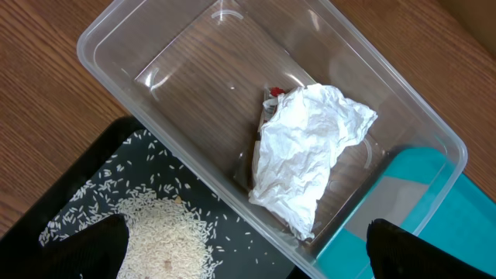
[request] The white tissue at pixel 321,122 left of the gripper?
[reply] No
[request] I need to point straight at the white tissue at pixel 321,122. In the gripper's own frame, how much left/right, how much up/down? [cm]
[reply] right 8.0, down 3.2
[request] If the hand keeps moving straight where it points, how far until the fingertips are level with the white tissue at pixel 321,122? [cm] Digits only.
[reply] 18.6
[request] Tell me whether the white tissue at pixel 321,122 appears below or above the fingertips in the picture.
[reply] Above
